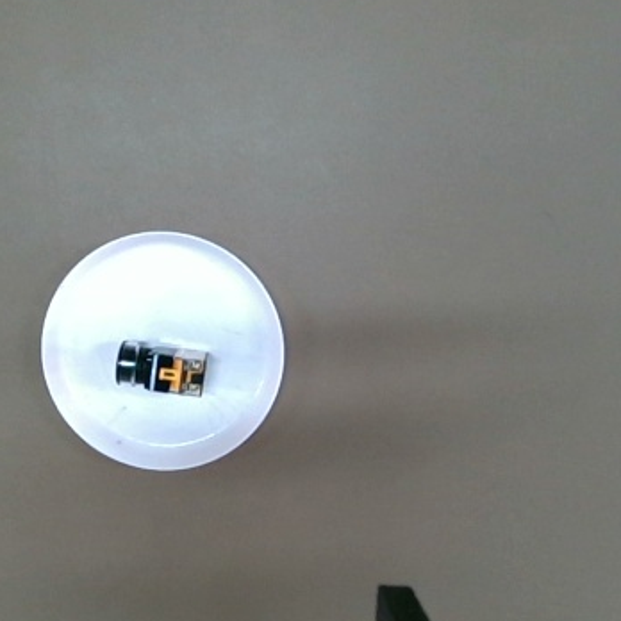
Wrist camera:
If the image were mistakenly rotated 180 degrees, which side of centre would the orange switch land on, right or left?
Answer: right
Looking at this photo directly, which side of the picture is the small white plate at (95,429) on, right or left?
Answer: left
Right or left: which direction should I push the orange switch to widen its gap from the photo's centre line?
Answer: left
